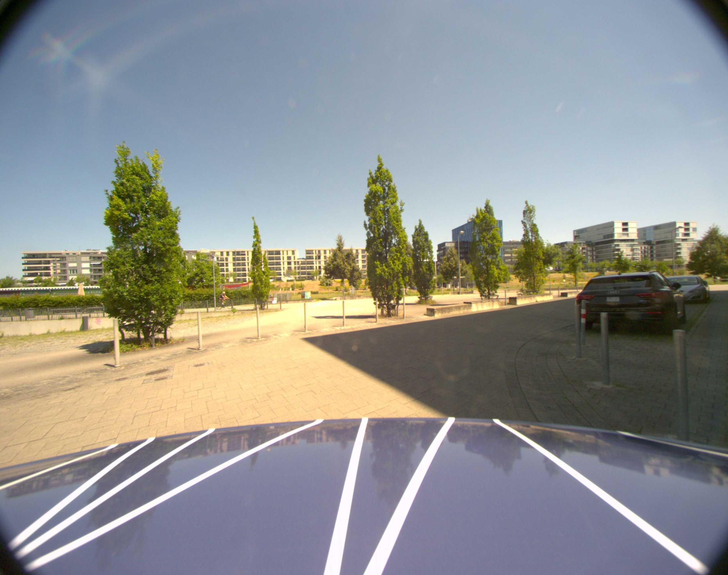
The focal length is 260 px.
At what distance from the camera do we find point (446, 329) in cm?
880

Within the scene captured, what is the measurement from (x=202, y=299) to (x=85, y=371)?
27.0 meters

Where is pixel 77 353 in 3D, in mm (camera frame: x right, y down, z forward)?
(-8336, 1818, 7389)

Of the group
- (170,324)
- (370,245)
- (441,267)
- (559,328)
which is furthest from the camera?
(441,267)

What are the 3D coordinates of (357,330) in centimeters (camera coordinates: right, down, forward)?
(-30, 148, 940)

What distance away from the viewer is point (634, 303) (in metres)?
6.10

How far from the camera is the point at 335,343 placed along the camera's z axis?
7385 millimetres

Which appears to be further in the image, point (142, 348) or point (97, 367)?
point (142, 348)

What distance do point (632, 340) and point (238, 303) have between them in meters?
33.8

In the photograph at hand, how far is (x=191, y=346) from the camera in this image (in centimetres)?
759

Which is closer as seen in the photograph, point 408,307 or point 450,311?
point 450,311

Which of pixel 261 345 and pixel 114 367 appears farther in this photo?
pixel 261 345

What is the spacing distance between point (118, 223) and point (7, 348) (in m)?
12.6

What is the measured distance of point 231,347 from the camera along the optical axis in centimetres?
730

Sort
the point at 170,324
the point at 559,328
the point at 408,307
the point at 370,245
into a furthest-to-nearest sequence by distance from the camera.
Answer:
the point at 408,307
the point at 370,245
the point at 559,328
the point at 170,324

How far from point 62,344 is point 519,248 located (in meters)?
43.4

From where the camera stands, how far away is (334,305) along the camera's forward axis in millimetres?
24050

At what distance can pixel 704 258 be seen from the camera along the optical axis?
37385 mm

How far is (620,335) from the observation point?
7.00 meters

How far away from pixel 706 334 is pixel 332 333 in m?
10.1

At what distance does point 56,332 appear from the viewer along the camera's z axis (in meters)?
17.8

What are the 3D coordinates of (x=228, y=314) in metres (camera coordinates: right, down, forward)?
(-10.00, 1.76, 18.63)

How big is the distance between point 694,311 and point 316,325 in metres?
17.2
